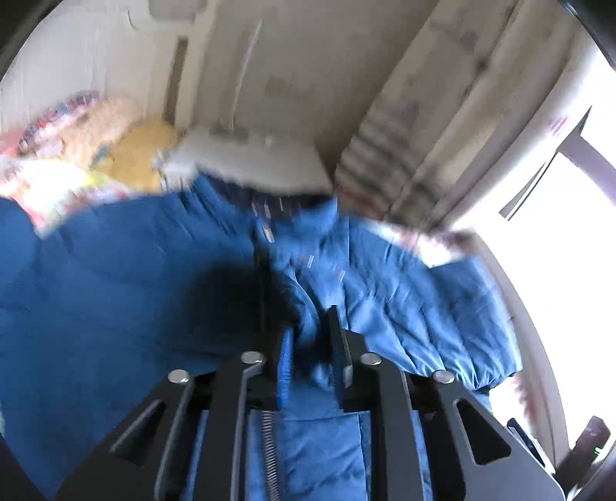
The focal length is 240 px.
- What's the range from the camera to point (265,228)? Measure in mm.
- 253 millimeters
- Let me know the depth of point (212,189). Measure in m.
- 0.26 meters
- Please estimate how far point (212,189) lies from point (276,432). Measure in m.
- 0.26 meters
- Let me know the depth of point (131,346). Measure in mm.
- 135 millimeters
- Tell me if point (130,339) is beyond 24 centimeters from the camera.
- No
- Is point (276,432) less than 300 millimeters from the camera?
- Yes
